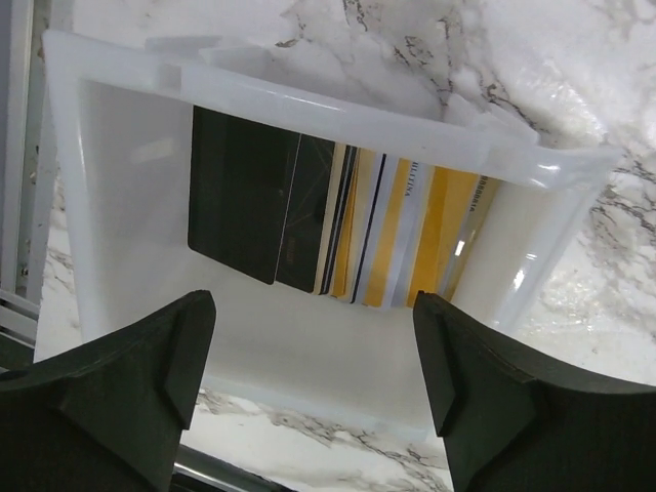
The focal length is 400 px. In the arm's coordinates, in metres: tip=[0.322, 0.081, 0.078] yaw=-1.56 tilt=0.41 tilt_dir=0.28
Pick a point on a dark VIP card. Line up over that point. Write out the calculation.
Dark VIP card: at (242, 158)
Spot straight below the gripper: (328, 243)
Gap right in the image ≈ -0.041 m
Gap up in the image ≈ 0.037 m
Image right, in the arm's axes = (cos(yaw), sin(yaw)) = (cos(-1.56), sin(-1.56)) = (0.011, -1.000)
Image up, in the arm's axes = (-sin(yaw), cos(yaw)) = (1.000, 0.011)
Move = gap right * image right + gap up * image up = -0.041 * (0.011, -1.000) + 0.037 * (1.000, 0.011) = (0.037, 0.041) m
Goal = tip + move = (0.322, 0.081) + (0.037, 0.041) = (0.359, 0.122) m
Distance to move = sqrt(0.037^2 + 0.041^2) = 0.055 m
Lined up already (within 0.02 m)? 0.055 >= 0.02, so no
